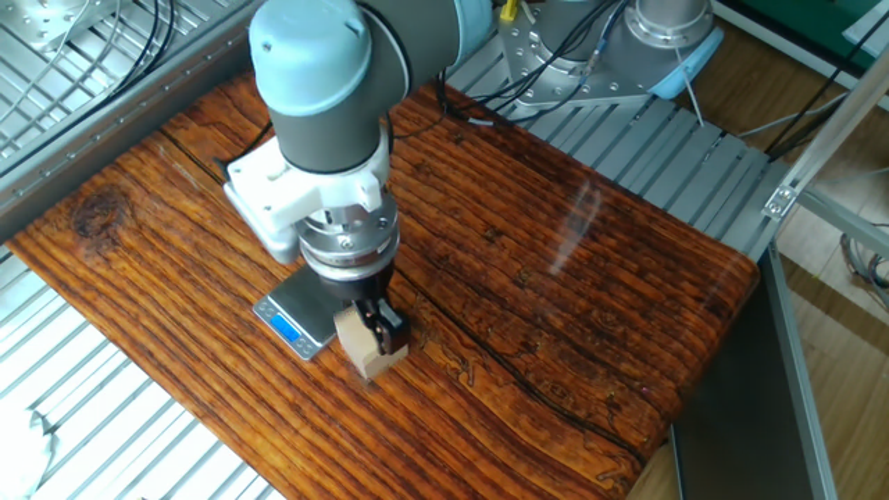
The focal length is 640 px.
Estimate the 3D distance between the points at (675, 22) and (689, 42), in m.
0.04
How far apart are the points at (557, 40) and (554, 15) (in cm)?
4.0
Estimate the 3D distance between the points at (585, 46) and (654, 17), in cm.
15.1
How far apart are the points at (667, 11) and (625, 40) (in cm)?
10.1
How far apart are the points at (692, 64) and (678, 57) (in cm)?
2.0
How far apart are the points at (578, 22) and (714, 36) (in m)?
0.19
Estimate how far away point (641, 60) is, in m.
0.88
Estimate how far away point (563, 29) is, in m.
0.95
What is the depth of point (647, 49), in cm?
85.5
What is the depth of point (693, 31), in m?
0.82
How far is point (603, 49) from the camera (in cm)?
92.4
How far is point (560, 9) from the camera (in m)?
0.93
